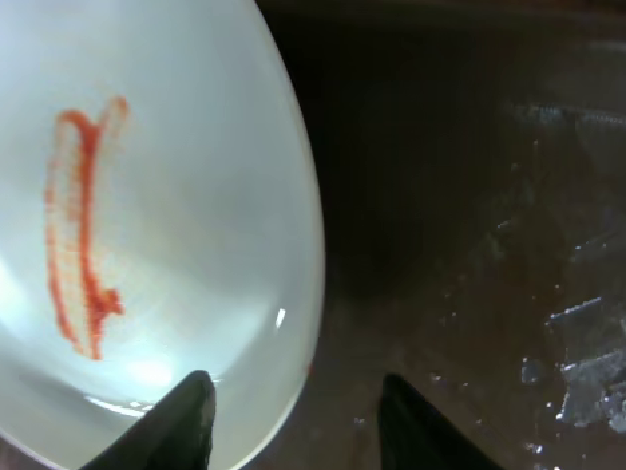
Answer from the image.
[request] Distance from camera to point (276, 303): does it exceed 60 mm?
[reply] Yep
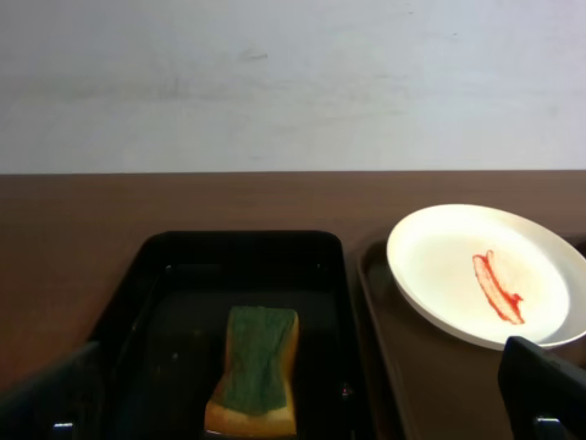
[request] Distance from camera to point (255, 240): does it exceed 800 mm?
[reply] Nope
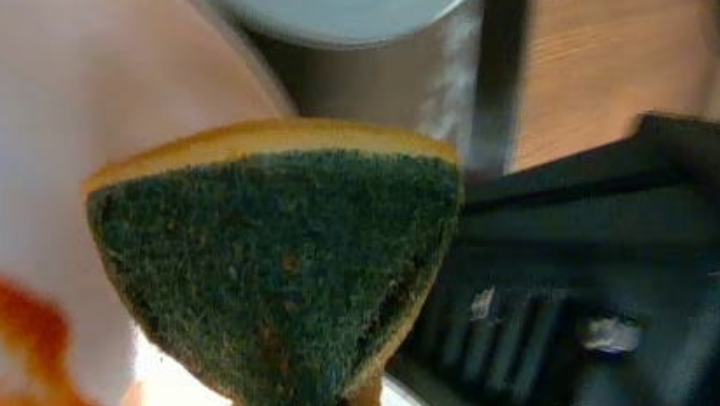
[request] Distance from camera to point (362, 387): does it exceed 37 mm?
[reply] Yep
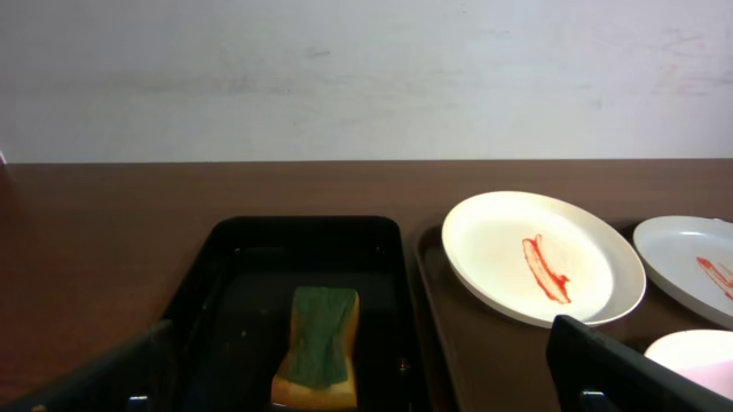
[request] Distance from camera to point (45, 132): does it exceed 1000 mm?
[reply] Nope
